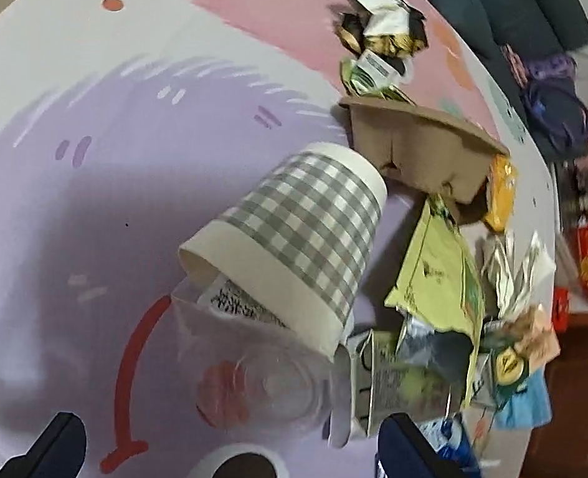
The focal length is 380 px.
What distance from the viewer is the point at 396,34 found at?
265mm

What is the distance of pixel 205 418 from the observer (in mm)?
158

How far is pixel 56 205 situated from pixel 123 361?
0.07 metres

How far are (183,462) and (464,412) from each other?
251mm

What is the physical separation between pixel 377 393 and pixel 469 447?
0.12 meters

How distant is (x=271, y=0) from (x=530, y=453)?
2.18 m

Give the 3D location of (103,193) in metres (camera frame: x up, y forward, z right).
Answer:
(0.023, 0.153, -0.082)

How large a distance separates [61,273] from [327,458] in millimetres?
173

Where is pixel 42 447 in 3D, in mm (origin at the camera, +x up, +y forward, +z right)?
(-49, 68, -61)

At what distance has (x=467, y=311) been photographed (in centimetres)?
20.4

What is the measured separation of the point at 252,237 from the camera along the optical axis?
0.14m

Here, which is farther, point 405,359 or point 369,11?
point 369,11

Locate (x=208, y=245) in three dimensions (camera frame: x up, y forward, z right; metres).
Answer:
(-0.002, 0.139, -0.031)

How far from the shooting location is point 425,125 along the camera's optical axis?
0.19 m

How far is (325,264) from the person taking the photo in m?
0.15

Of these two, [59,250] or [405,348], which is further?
[405,348]

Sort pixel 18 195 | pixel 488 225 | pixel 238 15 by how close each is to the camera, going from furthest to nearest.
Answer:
1. pixel 488 225
2. pixel 238 15
3. pixel 18 195

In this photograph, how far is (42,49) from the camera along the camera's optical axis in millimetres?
146

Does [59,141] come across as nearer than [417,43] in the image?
Yes

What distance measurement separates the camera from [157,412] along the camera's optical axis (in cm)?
14.7

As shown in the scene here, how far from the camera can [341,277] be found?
0.521 ft

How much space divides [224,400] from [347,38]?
27.1cm

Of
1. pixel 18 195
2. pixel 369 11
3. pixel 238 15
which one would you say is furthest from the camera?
pixel 369 11
